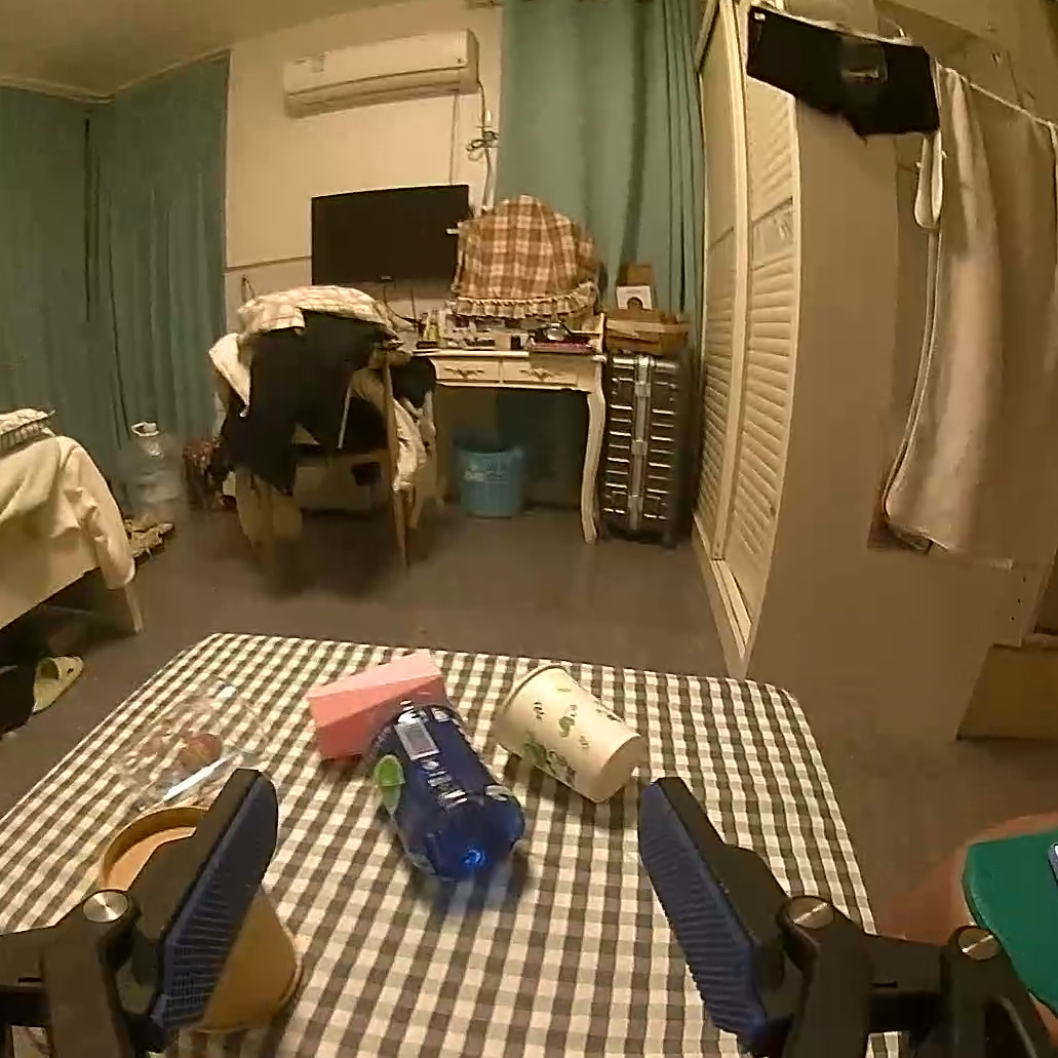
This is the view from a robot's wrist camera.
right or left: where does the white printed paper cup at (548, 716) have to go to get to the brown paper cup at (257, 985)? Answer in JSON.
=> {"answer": "left"}
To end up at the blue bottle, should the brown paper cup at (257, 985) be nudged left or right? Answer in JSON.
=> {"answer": "right"}
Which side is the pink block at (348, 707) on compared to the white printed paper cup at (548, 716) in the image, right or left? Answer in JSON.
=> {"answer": "left"}
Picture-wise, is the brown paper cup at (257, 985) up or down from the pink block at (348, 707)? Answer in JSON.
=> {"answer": "down"}
